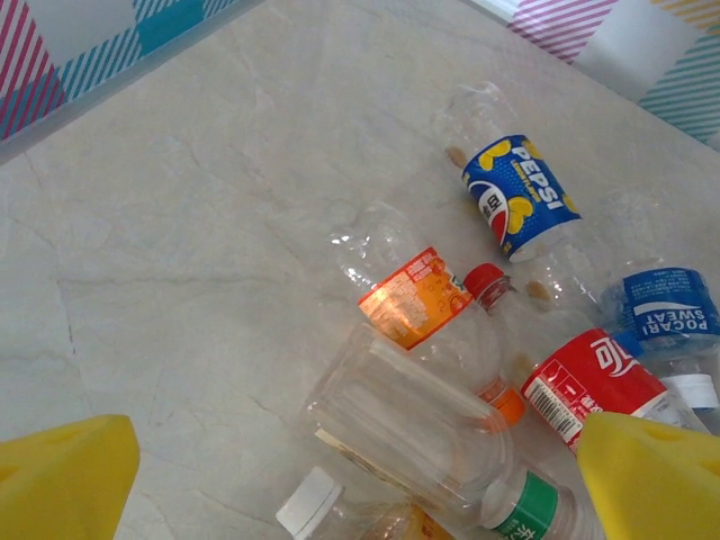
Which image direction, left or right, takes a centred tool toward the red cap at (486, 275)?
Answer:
Right.
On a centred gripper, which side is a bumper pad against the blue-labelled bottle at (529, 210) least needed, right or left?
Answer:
Left.
